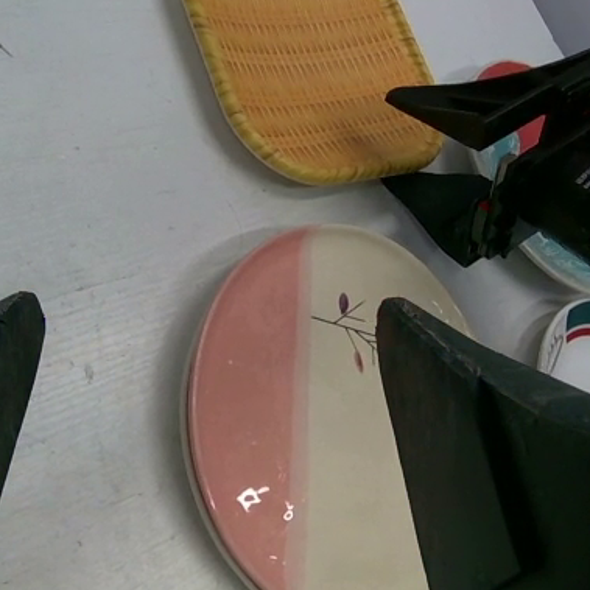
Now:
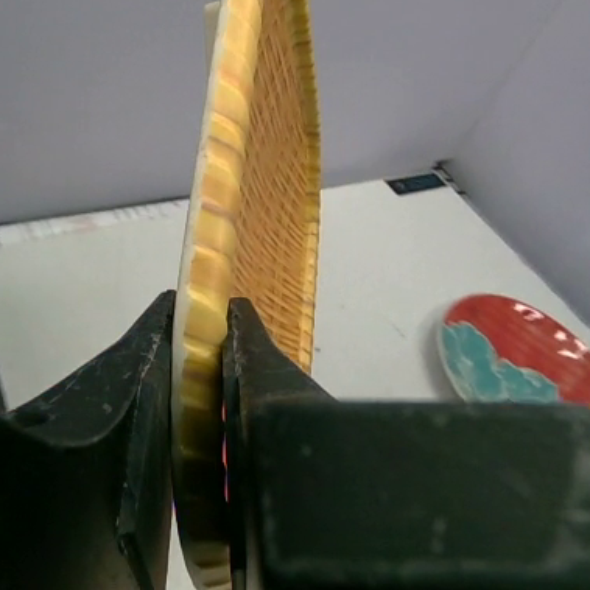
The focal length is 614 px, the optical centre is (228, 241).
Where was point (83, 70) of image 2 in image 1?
out of view
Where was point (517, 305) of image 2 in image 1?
hidden
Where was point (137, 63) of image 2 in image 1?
out of view
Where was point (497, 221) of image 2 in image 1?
out of view
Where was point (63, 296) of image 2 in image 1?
out of view
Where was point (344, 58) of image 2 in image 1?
out of view
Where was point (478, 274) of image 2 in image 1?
[507, 40]
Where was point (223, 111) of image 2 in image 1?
moved
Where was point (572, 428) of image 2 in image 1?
on the gripper
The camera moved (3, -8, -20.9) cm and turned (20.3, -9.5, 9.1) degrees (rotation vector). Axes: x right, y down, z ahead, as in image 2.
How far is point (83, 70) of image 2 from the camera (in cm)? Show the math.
Same point in image 1: out of view, so can't triangulate
Depth by eye ≈ 56.3 cm
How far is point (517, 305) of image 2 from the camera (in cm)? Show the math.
Same point in image 1: hidden, so can't triangulate
Depth by eye ≈ 73.7 cm
